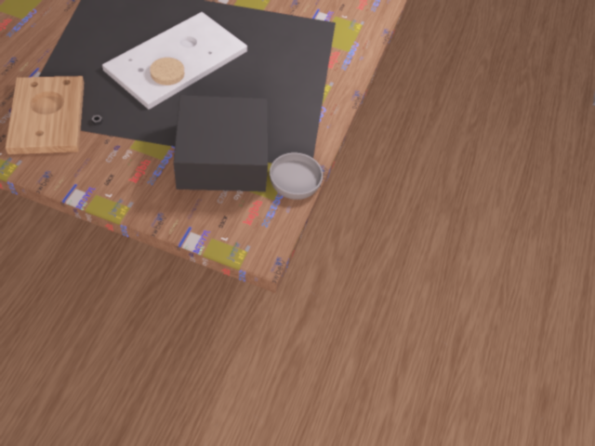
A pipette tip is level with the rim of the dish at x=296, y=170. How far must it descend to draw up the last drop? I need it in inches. 0.5
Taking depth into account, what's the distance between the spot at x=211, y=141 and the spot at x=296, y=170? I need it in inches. 5.1
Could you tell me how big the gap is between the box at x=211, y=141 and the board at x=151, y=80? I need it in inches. 2.1
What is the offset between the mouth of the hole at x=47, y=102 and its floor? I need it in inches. 0.4
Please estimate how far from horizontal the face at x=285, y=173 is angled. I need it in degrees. 0
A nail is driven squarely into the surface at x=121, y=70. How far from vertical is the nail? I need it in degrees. 0
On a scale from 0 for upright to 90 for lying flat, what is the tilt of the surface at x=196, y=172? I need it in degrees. 0
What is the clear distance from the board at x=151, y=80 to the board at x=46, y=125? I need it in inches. 1.5
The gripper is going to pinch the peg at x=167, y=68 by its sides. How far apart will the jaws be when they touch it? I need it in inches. 2.1
